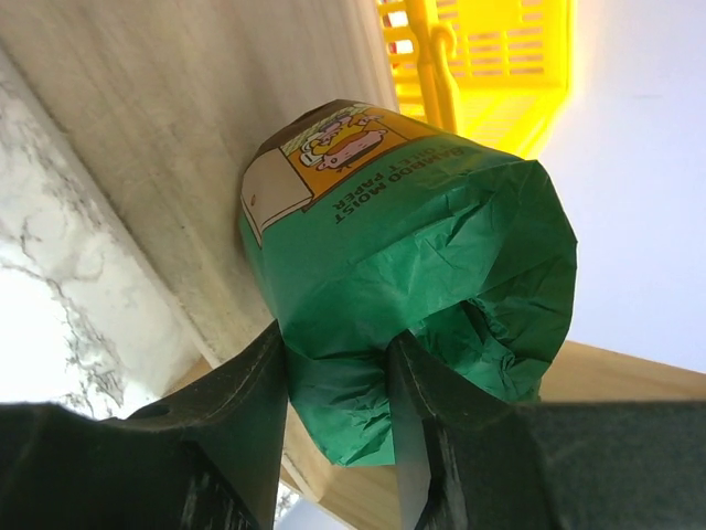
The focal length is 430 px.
- the green-wrapped roll located at (x=418, y=233) side relative to gripper (left/right): right
